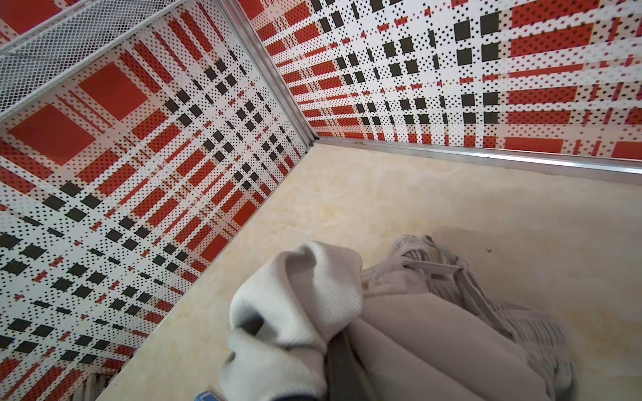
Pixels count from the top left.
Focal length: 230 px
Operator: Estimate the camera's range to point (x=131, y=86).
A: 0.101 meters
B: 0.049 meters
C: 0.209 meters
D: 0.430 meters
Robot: D
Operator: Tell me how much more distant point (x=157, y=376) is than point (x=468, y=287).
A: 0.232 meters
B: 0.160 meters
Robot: B
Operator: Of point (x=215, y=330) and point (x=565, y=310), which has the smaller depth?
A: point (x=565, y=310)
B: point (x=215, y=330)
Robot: A
